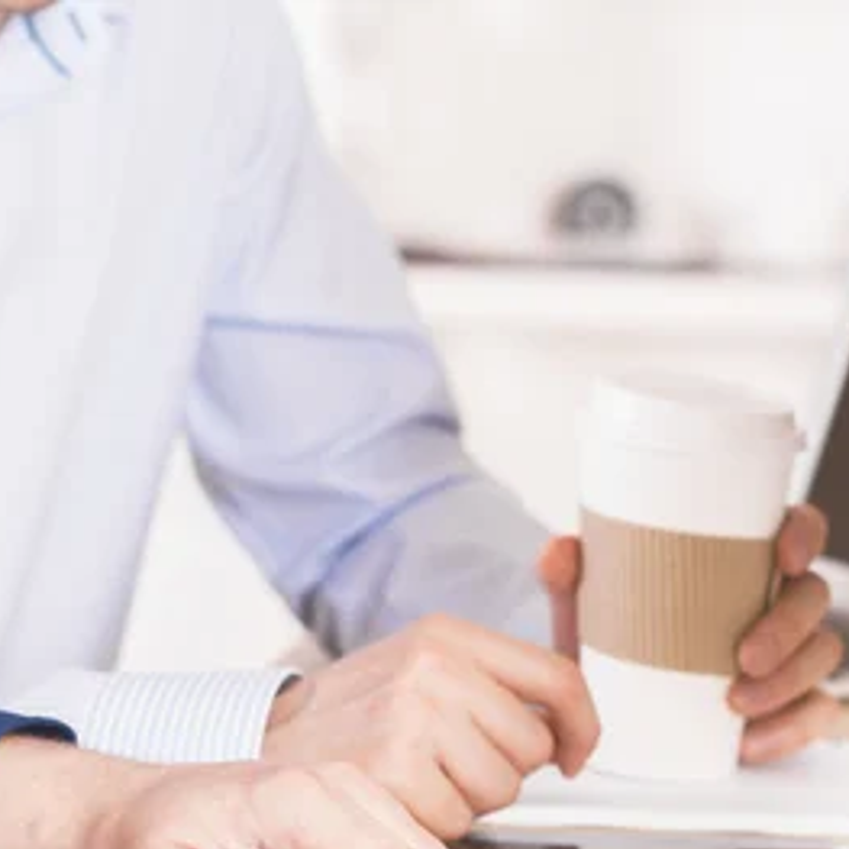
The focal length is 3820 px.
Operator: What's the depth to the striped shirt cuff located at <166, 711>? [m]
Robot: 1.344 m
